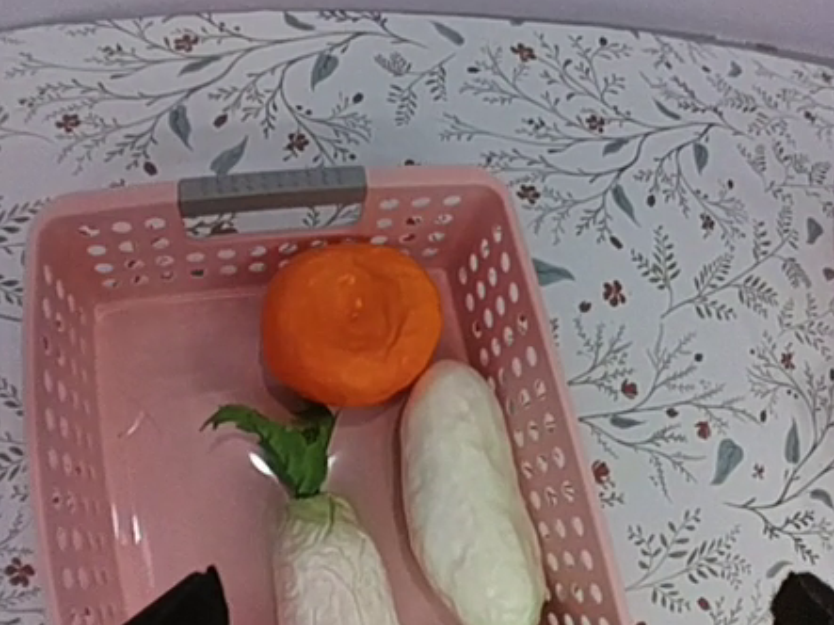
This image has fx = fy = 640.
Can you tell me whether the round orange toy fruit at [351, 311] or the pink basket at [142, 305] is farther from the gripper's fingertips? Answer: the pink basket
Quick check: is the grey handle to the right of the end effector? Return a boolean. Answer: false
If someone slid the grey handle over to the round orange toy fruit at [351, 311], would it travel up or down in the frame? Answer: down
